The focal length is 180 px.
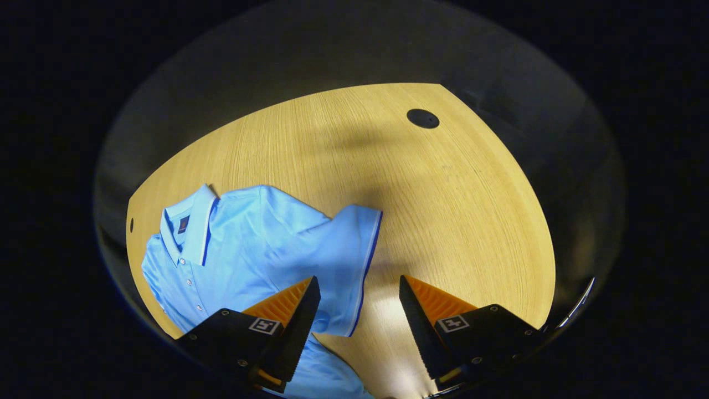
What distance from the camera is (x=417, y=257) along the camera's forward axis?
161 millimetres

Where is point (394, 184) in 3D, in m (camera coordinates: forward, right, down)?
(0.191, 0.042, -0.024)

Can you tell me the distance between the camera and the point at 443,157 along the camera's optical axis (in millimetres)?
206

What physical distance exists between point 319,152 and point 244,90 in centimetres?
20.2

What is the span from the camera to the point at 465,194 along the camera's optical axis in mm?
186

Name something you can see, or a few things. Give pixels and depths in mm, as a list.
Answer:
- light blue polo shirt (243, 255): 148 mm
- wooden table (454, 211): 178 mm

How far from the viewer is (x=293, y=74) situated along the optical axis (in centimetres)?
20.3

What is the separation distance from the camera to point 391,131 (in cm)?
22.3

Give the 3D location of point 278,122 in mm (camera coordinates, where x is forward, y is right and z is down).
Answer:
(236, -123, -145)

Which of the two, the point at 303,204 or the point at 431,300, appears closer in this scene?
the point at 431,300

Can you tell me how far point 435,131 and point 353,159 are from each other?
138mm

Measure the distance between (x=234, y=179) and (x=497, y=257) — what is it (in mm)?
355

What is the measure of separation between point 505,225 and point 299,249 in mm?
248

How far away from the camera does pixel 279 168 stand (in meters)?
0.202

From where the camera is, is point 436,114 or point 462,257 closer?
point 462,257

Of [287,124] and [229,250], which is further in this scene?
[287,124]

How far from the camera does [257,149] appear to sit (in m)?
0.216

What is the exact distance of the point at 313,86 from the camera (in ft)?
0.809
